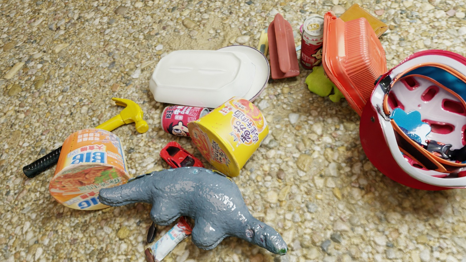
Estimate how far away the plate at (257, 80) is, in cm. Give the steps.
Endpoints: (223, 47), (253, 101)
True size ≈ 14.4 cm
Apparent size = sqrt((253 - 223)^2 + (101 - 47)^2) = 62 px
Focal length ≈ 330 px
Distance = focal length * true size / apparent size = 330 * 14.4 / 62 = 76.6 cm
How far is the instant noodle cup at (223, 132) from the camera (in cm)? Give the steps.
Endpoints: (202, 155), (262, 113)
True size ≈ 14.5 cm
Apparent size = sqrt((262 - 202)^2 + (155 - 113)^2) = 73 px
Distance = focal length * true size / apparent size = 330 * 14.5 / 73 = 65.5 cm
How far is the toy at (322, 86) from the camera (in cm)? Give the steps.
Endpoints: (312, 67), (337, 102)
True size ≈ 9.3 cm
Apparent size = sqrt((337 - 312)^2 + (102 - 67)^2) = 43 px
Distance = focal length * true size / apparent size = 330 * 9.3 / 43 = 71.4 cm
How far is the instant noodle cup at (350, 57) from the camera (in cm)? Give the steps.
Endpoints: (326, 12), (373, 90)
True size ≈ 17.6 cm
Apparent size = sqrt((373 - 326)^2 + (90 - 12)^2) = 91 px
Distance = focal length * true size / apparent size = 330 * 17.6 / 91 = 63.8 cm
